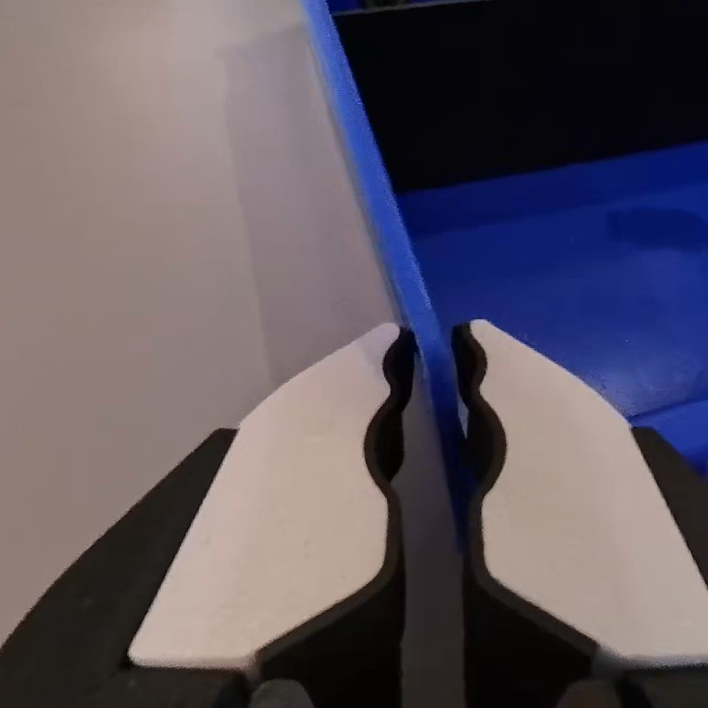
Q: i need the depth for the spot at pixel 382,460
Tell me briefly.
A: 3.8 in, roughly.
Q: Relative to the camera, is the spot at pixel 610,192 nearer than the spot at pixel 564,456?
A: no
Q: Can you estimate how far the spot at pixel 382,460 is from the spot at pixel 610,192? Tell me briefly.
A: Approximately 7.7 in.
